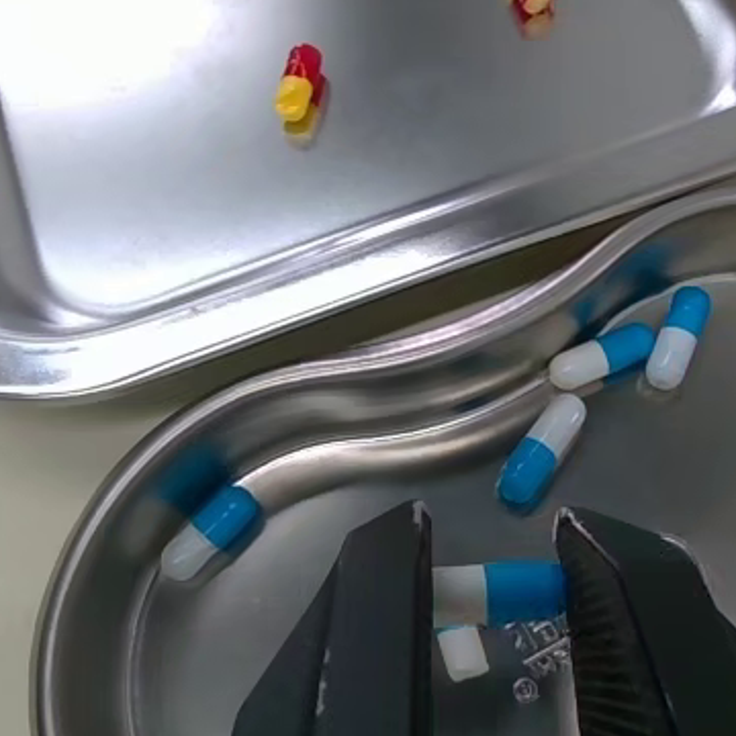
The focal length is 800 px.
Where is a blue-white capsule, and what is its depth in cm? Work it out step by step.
Pixel: (687, 313)
Endpoints: (659, 386), (698, 287)
Size in pixels = sqrt((698 - 659)^2 + (386 - 287)^2) = 106 px
Physical size: about 2.1 cm
Distance = focal length * physical size / size in pixels = 800 * 2.1 / 106 = 15.8 cm
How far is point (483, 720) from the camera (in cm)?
13.6
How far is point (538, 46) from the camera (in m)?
0.182
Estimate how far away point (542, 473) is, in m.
0.143
